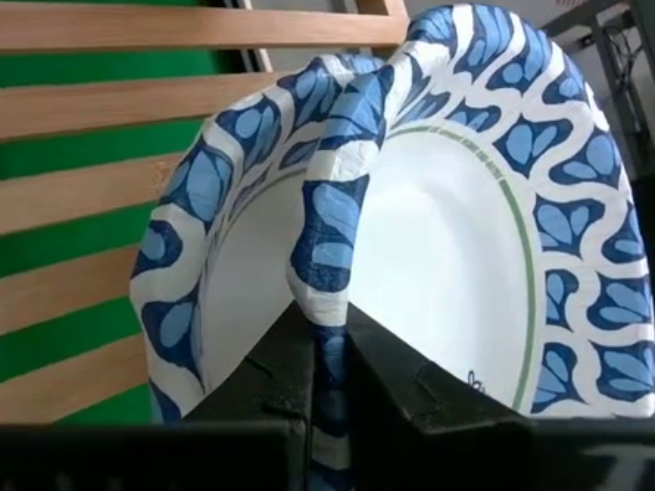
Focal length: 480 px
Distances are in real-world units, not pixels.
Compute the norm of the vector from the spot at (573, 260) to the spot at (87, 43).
Around 18.4 centimetres, point to point.
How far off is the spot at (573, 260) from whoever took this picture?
Somewhere near 18.2 centimetres.
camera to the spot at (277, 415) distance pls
That's 5.9 centimetres.
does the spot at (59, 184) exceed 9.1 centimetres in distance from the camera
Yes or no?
Yes.
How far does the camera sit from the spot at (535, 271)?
Depth: 18.5 centimetres.
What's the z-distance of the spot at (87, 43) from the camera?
The camera is 14.8 centimetres from the spot at (87, 43).
